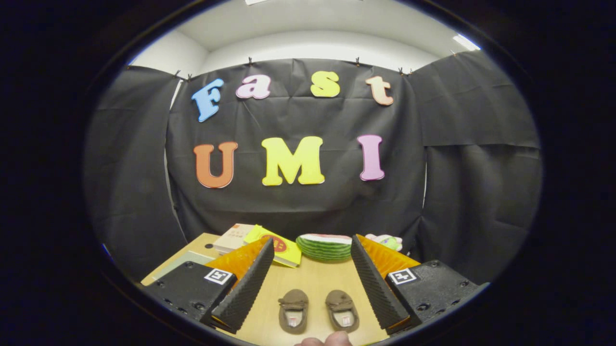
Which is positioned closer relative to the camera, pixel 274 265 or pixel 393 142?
pixel 274 265

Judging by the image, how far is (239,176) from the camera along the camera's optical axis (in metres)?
0.830

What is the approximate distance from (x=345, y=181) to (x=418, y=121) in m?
0.731

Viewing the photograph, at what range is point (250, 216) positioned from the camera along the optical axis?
843 mm

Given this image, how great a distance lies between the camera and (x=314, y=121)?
84.1cm

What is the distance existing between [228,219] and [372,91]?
132.4cm

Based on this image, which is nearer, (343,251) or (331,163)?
(343,251)

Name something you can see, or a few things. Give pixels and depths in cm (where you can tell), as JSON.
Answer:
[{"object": "yellow booklet", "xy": [277, 250]}, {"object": "watermelon slice", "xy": [325, 247], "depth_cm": 58.4}, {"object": "pale book", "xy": [234, 238], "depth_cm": 61.8}, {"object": "wooden table", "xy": [308, 278], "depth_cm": 49.1}]

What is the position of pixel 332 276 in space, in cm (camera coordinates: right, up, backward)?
(8.4, -48.4, -50.8)

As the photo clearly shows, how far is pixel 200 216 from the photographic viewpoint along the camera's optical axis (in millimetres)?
817

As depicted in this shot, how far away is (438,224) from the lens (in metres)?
0.720

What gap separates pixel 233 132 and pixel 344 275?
102.4 cm

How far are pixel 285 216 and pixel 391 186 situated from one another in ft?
2.214

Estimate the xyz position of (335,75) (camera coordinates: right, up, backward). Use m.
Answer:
(0.150, 0.744, -0.794)

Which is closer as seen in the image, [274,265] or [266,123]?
[274,265]

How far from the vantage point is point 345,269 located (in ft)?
1.806

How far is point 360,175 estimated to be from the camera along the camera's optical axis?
0.867 metres

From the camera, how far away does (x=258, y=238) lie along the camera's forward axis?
619 millimetres
